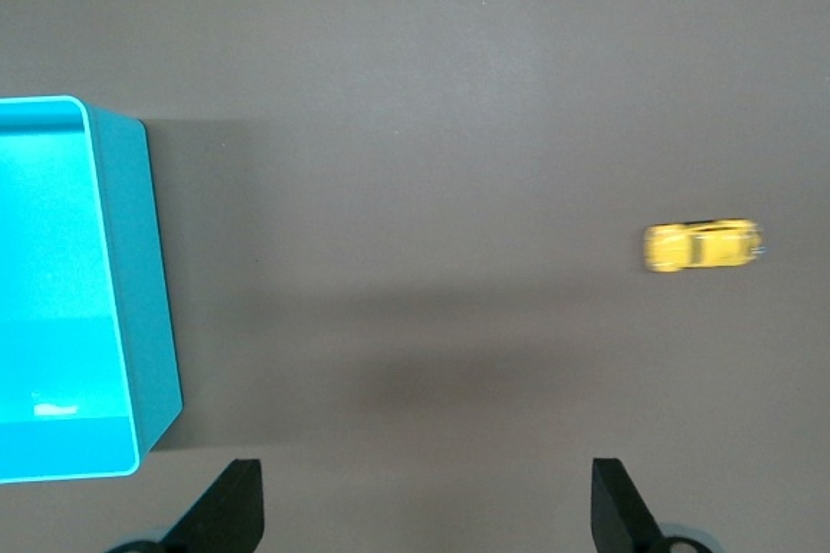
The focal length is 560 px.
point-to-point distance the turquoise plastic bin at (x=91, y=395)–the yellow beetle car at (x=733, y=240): 67.5 cm.
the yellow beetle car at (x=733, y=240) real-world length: 12.1 cm.
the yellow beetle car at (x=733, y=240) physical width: 4.4 cm.
